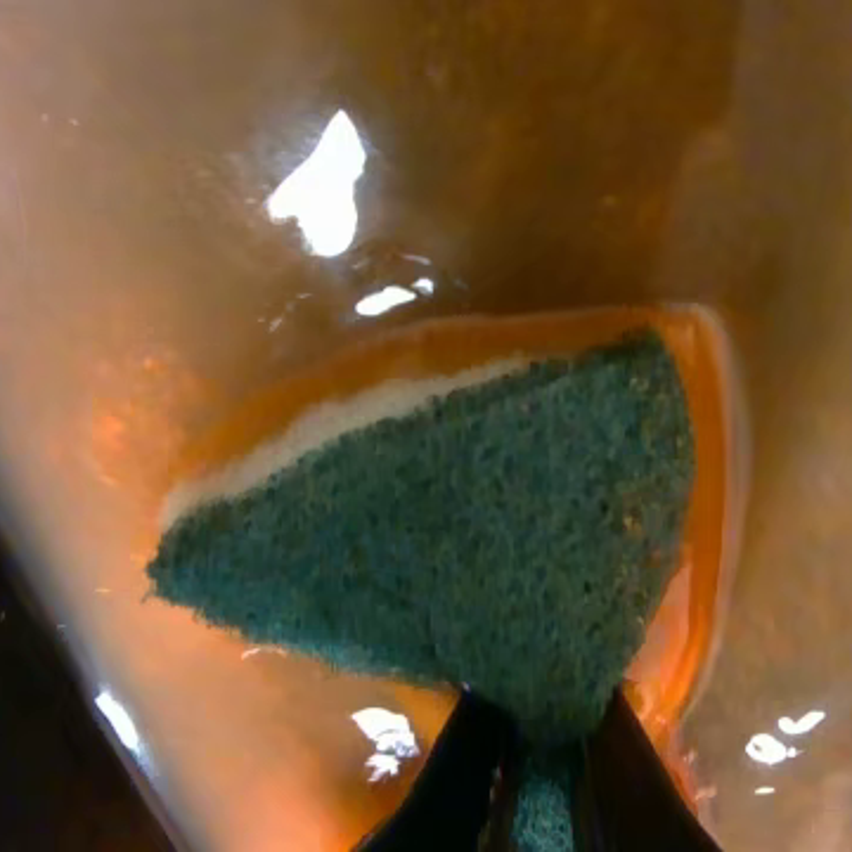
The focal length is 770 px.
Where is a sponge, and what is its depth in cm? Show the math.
Position in the image: (448, 552)
Edge pixels: (391, 418), (505, 709)
Size in the image = sqrt((505 - 391)^2 + (709 - 418)^2) = 313 px
True size: about 3.1 cm
Depth = focal length * true size / size in the image = 770 * 3.1 / 313 = 7.6 cm
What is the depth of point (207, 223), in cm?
6.9
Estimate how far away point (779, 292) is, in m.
0.074
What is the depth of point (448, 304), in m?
0.073
